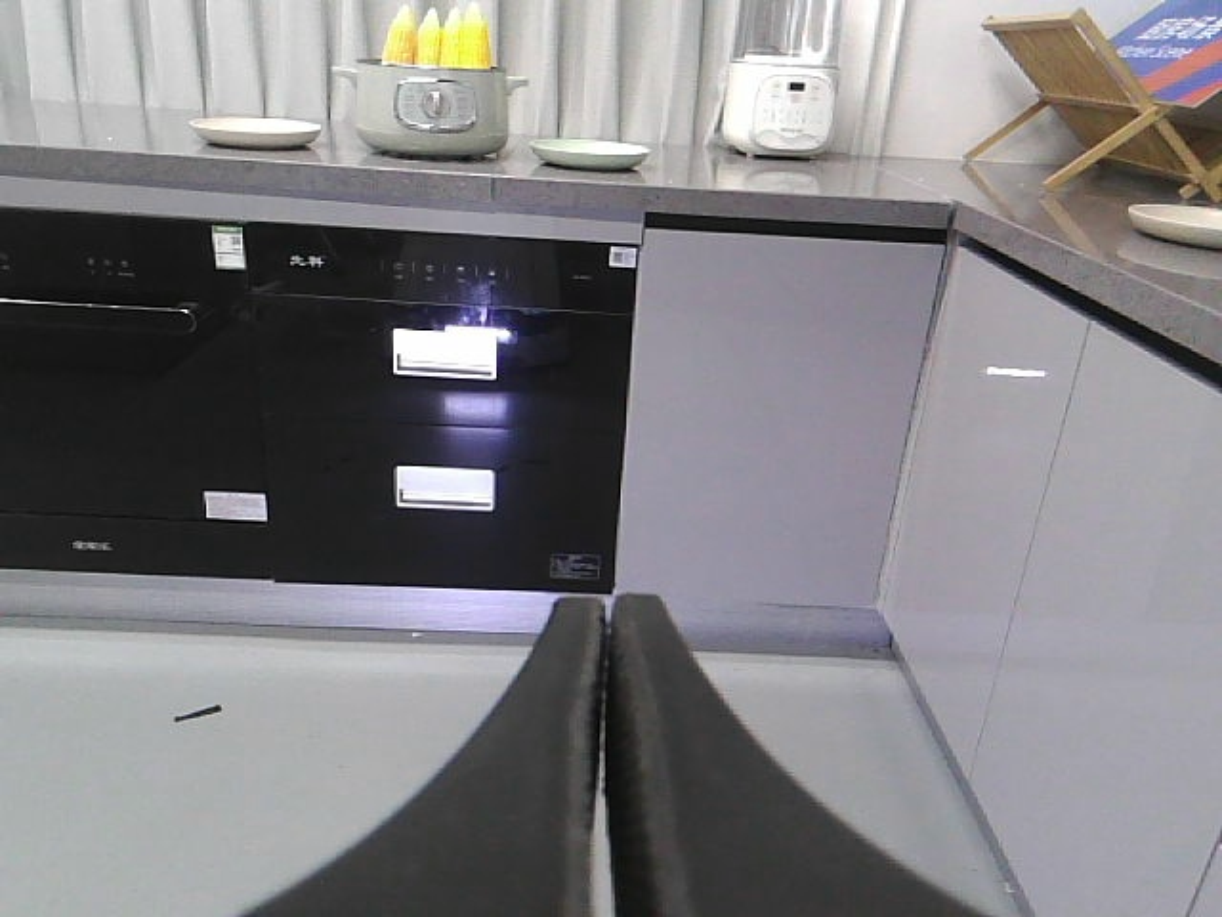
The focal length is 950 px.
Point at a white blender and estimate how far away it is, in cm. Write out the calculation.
Position in the image: (783, 75)
Edges: (728, 74), (837, 80)
Span in the image = √((837 - 728)² + (80 - 74)²) = 109 px
Real span ≈ 20.2 cm
Distance from the camera = focal length · real span / span in the image = 950 · 20.2 / 109 = 176.1 cm
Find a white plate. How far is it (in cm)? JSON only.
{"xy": [226, 132], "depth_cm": 143.9}
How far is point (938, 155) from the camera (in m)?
2.015
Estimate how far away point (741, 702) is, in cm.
159.0
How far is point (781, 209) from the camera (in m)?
1.415
